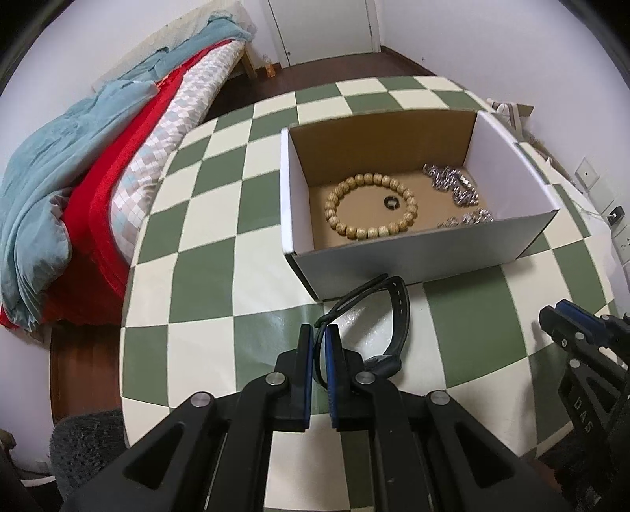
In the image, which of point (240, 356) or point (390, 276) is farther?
point (240, 356)

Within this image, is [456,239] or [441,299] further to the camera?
[441,299]

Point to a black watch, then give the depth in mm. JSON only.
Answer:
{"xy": [398, 315], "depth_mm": 155}

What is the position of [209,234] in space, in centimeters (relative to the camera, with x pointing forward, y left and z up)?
(23.5, 11.2, 3.4)

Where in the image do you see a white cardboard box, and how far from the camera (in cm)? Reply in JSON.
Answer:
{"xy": [398, 258], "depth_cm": 13.0}

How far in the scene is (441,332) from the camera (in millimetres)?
151

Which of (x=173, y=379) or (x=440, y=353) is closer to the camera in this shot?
(x=440, y=353)

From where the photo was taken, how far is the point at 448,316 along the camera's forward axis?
15.5 centimetres

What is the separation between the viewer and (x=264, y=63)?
1.542 meters

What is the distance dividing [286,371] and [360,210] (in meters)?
0.158

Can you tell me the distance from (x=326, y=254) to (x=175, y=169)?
1.125 feet

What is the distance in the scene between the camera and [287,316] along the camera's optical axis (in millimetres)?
180

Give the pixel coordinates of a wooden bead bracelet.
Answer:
[370,205]

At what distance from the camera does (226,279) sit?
20.6cm

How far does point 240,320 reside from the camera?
186 mm

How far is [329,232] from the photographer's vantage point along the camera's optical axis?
202 mm

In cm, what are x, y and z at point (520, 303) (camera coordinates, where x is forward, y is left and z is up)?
(14.3, -16.5, -3.0)

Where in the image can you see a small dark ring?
(391, 202)

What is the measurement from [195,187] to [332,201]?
0.195 m

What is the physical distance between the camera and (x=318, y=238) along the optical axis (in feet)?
0.663

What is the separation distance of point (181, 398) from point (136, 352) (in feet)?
0.263
